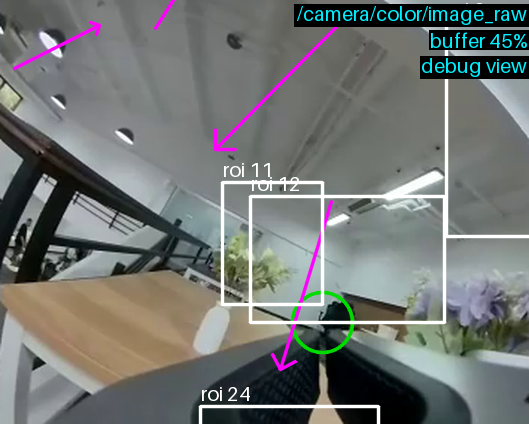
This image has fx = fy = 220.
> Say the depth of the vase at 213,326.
Depth: 0.48 metres.
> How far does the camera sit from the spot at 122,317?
I'd say 0.46 metres.
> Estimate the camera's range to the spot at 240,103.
Close to 3.57 metres.
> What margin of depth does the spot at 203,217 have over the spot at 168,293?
Around 5.13 metres deeper.
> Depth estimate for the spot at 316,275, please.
It's 5.49 metres away.
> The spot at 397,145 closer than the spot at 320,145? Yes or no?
yes
